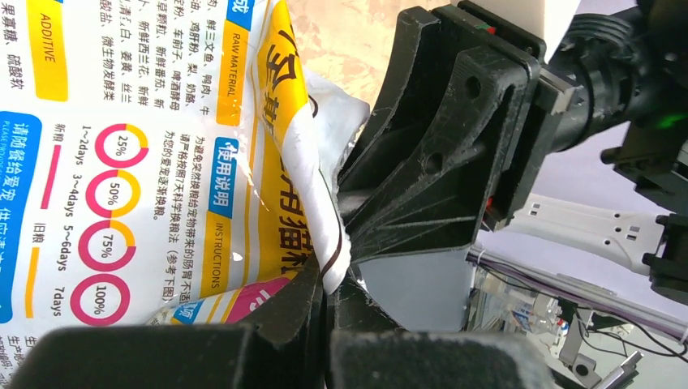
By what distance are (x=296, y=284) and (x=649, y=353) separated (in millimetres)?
895

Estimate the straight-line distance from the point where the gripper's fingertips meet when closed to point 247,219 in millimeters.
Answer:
42

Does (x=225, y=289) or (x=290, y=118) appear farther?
(x=225, y=289)

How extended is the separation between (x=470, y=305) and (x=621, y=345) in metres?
0.356

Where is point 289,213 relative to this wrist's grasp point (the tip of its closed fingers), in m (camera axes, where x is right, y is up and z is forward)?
(-0.019, 0.017, 0.008)

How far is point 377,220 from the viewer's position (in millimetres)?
160

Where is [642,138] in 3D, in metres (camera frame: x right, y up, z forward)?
(0.164, 0.033, 0.193)

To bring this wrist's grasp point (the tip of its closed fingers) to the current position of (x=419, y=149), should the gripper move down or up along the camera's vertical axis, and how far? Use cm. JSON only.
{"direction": "up", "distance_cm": 4.4}

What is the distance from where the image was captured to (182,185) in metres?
0.156

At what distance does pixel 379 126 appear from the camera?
6.68 inches

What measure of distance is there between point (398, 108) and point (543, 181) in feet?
2.326

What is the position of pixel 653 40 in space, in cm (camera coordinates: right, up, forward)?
(13.1, 6.8, 14.9)

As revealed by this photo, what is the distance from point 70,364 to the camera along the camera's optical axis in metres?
0.031

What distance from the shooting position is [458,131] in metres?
0.129

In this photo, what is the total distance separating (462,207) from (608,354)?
85.4 centimetres

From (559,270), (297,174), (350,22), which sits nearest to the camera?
(297,174)

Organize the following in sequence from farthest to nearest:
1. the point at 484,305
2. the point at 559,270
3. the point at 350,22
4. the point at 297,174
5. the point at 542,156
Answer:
the point at 484,305 > the point at 559,270 > the point at 350,22 > the point at 542,156 > the point at 297,174

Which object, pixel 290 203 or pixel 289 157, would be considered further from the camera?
pixel 290 203

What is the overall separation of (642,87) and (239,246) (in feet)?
0.655

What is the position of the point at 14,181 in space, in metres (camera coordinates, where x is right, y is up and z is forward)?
(-0.131, 0.006, 0.134)

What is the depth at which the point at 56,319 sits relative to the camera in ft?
0.448

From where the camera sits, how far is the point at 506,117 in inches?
4.83

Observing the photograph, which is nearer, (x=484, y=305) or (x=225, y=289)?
(x=225, y=289)

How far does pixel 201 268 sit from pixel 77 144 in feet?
0.242

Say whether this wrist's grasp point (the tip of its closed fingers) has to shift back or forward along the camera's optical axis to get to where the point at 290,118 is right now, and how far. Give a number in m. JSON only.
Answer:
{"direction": "back", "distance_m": 0.026}

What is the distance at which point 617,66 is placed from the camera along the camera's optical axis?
154 mm

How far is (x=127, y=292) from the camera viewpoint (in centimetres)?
14.4
